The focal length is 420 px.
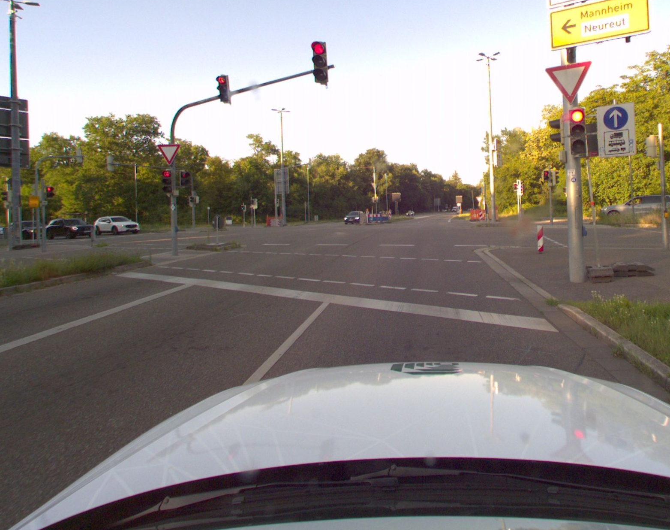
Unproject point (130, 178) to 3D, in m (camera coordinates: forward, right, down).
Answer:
(76.23, -32.90, -14.61)

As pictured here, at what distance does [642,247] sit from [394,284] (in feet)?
27.8

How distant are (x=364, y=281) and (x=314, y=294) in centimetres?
139

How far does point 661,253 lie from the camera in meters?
9.32

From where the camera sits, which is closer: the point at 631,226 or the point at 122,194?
the point at 631,226

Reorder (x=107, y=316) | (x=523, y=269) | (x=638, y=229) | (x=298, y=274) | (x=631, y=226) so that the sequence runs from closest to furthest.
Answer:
(x=107, y=316), (x=523, y=269), (x=298, y=274), (x=638, y=229), (x=631, y=226)

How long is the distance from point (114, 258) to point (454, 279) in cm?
910

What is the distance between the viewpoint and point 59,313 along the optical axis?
24.7 feet

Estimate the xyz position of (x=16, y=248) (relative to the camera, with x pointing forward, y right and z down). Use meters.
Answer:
(26.66, -16.76, -1.18)

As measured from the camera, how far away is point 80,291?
9.60 metres

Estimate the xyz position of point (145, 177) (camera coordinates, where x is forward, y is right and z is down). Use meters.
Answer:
(74.01, -29.85, -14.46)

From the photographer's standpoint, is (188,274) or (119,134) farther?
(119,134)

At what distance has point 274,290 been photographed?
836cm

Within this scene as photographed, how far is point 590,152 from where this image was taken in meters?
6.87

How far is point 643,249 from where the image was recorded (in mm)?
10629

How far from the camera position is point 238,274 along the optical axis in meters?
10.6

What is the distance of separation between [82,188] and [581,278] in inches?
3146

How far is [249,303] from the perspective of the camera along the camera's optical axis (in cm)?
738

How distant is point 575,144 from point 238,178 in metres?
79.1

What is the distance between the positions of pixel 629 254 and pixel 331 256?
850 cm

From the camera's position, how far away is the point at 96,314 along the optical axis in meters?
7.26

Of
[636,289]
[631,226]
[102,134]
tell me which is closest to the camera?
[636,289]
